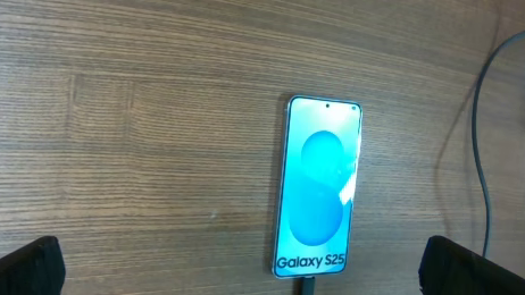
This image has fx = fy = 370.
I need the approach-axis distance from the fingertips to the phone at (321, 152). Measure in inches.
It's 7.5in.
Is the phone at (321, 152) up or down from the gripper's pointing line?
In the gripper's frame, pointing straight at the phone at (321, 152) requires the gripper to move down.
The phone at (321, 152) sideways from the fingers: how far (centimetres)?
6.2cm right to line up with the phone at (321, 152).
